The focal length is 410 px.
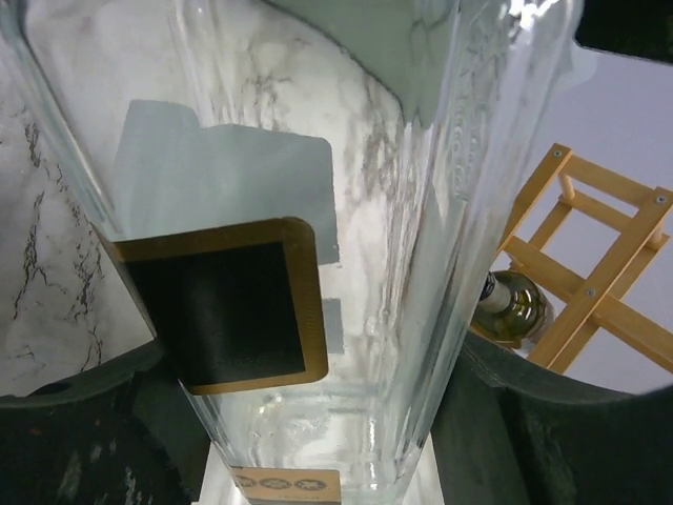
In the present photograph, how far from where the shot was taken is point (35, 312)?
0.15m

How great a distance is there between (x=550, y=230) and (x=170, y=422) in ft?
1.78

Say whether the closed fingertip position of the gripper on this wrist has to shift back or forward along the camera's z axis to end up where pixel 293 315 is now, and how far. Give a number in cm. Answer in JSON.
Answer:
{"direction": "back", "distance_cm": 7.3}

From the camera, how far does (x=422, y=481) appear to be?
364 millimetres

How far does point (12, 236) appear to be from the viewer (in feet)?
0.47

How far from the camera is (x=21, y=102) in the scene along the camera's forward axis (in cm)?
15.6

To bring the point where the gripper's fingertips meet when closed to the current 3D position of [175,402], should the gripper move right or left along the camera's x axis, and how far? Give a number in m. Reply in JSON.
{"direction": "left", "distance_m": 0.032}

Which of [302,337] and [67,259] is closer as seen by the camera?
[302,337]

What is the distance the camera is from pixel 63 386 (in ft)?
0.25

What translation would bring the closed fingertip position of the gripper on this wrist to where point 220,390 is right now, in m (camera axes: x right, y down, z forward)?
(-0.020, 0.010, -0.059)

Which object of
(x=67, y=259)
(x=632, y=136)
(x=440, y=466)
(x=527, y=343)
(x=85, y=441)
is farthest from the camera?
(x=632, y=136)

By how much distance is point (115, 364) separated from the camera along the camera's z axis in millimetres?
89

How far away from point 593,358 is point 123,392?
2.194 feet

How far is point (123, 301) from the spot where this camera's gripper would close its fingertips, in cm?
8.9

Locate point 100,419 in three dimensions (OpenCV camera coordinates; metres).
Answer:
(-0.039, 0.026, 0.066)

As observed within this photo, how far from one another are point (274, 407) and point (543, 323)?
15.19 inches

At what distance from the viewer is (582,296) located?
38.3 centimetres

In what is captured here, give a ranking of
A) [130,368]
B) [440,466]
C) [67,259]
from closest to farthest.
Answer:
1. [130,368]
2. [440,466]
3. [67,259]

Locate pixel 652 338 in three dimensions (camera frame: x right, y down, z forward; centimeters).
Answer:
(27.1, 7.2, 35.2)

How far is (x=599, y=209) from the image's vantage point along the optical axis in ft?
1.63

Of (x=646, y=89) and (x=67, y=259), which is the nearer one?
(x=67, y=259)

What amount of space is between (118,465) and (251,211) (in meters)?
0.05

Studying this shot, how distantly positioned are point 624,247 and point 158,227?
0.42 meters

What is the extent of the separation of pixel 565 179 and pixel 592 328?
0.578ft

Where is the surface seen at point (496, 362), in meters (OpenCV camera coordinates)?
(0.033, 0.023, 0.086)

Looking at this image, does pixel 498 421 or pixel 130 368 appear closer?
pixel 498 421

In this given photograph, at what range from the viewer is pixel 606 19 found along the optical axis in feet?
0.42
